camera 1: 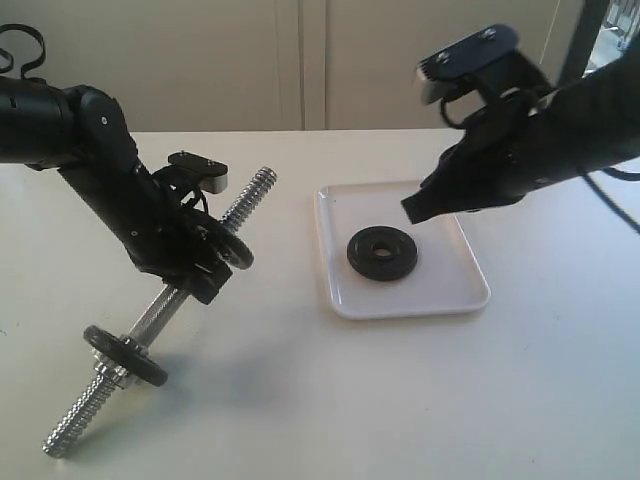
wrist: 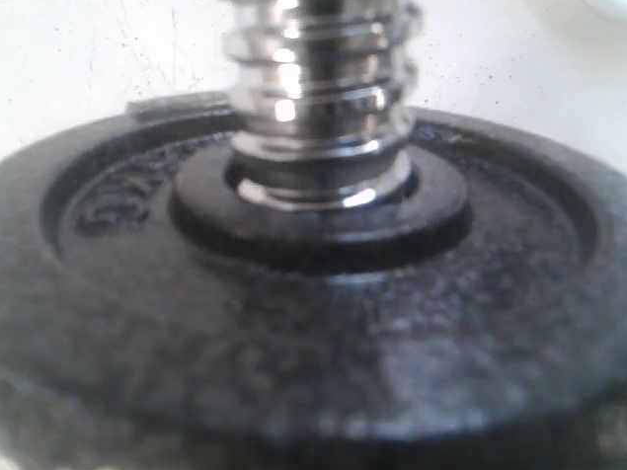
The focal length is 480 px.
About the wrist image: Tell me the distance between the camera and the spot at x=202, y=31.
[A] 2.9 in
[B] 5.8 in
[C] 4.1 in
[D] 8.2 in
B
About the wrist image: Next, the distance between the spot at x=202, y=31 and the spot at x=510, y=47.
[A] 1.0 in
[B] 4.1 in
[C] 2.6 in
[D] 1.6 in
B
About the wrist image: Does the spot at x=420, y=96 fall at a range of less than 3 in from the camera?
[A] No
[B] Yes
A
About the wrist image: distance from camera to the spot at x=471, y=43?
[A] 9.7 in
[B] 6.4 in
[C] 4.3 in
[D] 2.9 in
B
